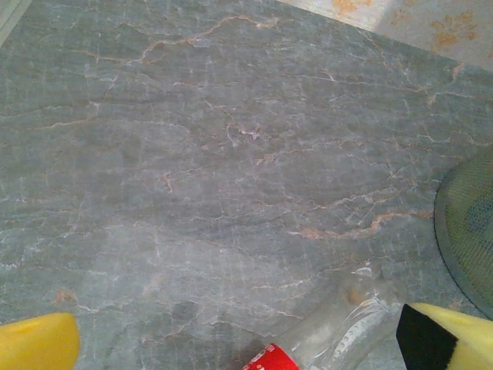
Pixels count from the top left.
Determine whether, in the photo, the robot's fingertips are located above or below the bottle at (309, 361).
The robot's fingertips appear above the bottle at (309, 361) in the photo.
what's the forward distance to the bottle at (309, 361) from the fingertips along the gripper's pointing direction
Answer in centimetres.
It's 9.7 cm.
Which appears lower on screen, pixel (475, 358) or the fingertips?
In the picture, pixel (475, 358) appears lower than the fingertips.
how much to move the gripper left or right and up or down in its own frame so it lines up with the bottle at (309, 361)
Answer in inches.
The gripper should go 2.1 in right and 5.6 in down.
